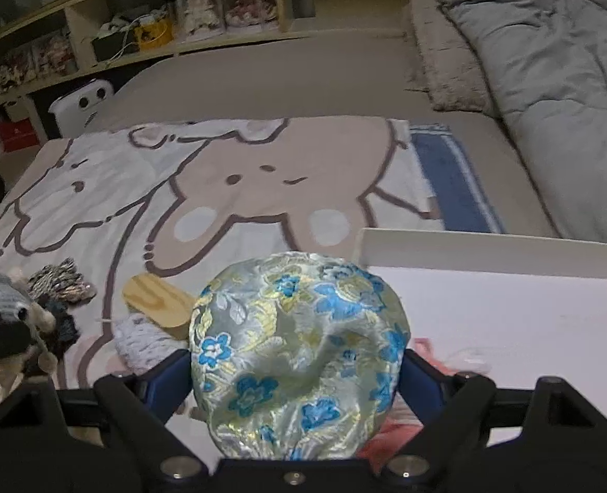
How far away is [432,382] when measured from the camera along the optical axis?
0.333 feet

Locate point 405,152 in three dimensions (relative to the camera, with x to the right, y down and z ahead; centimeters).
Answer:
(14.4, -13.4, 52.7)

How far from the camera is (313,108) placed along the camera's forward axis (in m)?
0.703

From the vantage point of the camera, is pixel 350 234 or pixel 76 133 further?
pixel 76 133

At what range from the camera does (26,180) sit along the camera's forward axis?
0.590 m

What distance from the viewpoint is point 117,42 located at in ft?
3.520

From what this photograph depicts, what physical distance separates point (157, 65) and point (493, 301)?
1.071 metres

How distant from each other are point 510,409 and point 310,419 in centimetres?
6.2

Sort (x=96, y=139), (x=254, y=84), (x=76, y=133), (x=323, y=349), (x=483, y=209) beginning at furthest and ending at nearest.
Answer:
(x=76, y=133) > (x=254, y=84) > (x=96, y=139) > (x=483, y=209) > (x=323, y=349)

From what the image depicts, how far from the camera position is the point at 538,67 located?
51.2 cm

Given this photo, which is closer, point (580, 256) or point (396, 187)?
point (580, 256)

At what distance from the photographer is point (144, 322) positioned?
1.088 feet

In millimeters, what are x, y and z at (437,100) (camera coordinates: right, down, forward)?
(261, -286, 691)

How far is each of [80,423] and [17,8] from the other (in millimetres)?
1899

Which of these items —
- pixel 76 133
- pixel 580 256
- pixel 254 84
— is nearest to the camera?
pixel 580 256

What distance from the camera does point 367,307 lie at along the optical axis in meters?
0.127

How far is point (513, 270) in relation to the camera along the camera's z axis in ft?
1.195

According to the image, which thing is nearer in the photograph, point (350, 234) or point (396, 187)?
point (350, 234)

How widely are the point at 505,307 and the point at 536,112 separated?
0.348m

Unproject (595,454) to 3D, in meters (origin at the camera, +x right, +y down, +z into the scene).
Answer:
(0.053, 0.036, 0.047)

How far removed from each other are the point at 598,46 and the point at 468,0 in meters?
0.274

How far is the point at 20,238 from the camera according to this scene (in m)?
0.472

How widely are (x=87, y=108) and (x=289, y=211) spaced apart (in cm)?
95.3
